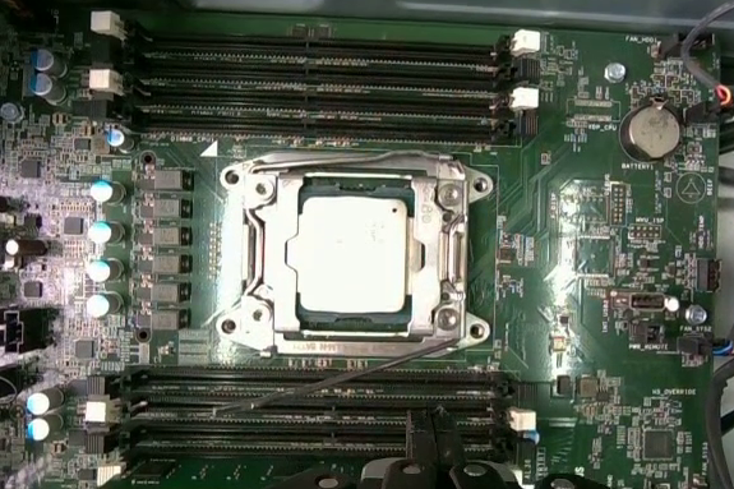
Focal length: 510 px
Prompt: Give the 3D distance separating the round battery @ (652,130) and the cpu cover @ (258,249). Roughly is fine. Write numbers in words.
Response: Sixteen centimetres

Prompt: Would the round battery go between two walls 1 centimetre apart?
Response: No

